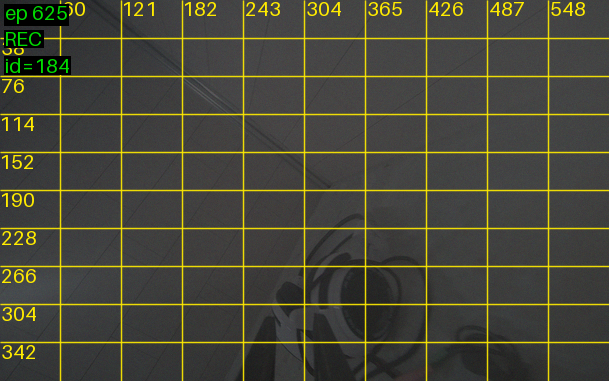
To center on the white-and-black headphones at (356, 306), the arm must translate right.
